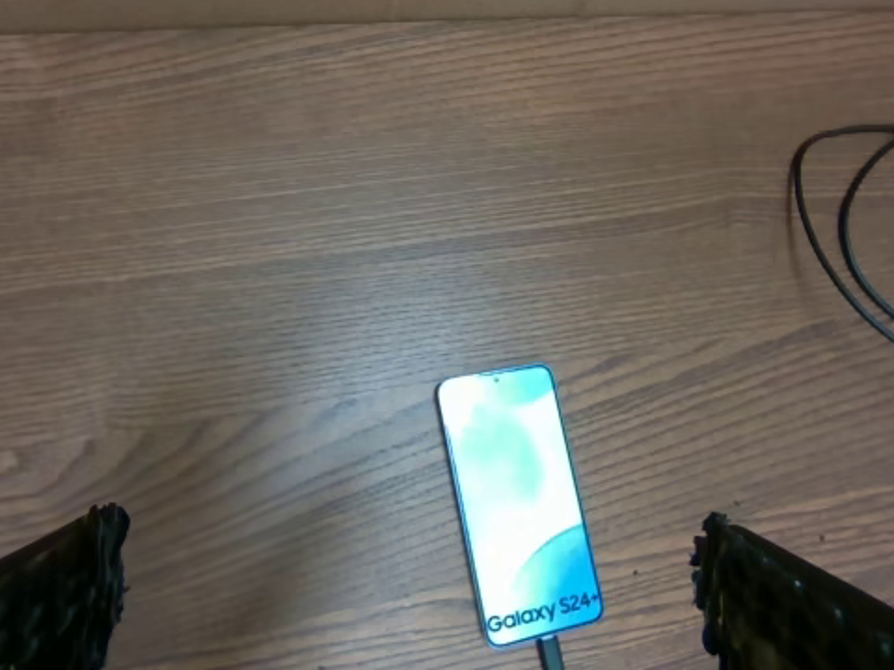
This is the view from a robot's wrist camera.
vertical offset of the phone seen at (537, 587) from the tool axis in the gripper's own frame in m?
Relative to where the jaws point in the wrist view, the phone seen at (537, 587) is 0.217 m down.
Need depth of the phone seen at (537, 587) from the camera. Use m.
The distance from the camera to the phone seen at (537, 587) is 0.355 m.
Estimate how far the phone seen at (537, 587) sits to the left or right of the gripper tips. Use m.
Measured sideways from the fingers, the position of the phone seen at (537, 587) is 0.071 m to the right.
